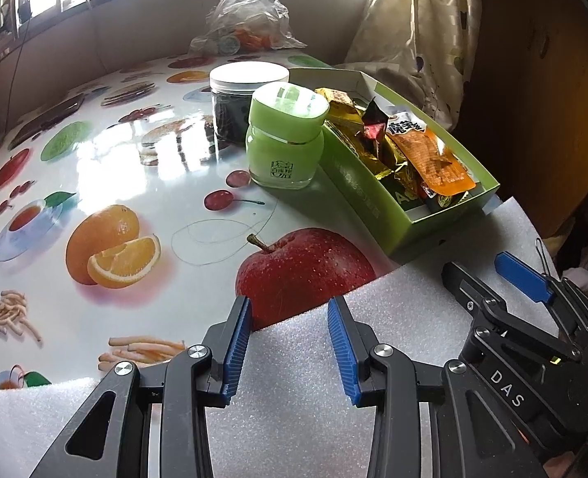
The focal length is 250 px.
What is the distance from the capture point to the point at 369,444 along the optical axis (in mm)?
86

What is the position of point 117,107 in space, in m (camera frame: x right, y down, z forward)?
(-0.243, -0.182, 0.250)

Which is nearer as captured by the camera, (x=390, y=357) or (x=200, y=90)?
(x=390, y=357)

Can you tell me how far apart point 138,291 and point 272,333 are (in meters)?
0.08

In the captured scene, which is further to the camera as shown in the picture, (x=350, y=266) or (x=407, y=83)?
(x=407, y=83)

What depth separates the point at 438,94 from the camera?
0.50 metres

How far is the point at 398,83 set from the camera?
21.26 inches

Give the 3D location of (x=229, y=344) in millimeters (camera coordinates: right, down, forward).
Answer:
(-23, 37, 81)

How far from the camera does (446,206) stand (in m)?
0.17

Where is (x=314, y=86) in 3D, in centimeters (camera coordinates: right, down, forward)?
(2.8, -19.6, 28.3)

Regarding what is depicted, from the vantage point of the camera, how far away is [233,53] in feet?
1.35

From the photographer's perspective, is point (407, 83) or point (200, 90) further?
point (407, 83)

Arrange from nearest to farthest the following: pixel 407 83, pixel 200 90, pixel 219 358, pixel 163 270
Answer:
pixel 219 358 < pixel 163 270 < pixel 200 90 < pixel 407 83

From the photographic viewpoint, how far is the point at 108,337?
104 mm

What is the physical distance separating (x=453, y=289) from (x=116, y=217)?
23.3cm

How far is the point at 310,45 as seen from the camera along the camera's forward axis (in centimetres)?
57.7

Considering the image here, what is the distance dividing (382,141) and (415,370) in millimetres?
175

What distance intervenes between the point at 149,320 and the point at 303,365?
0.08 m

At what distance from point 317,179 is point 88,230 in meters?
0.18

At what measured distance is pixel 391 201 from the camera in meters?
0.14

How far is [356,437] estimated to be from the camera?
88 mm

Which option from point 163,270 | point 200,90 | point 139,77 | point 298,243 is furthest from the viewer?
point 139,77

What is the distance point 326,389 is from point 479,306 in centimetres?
8.9
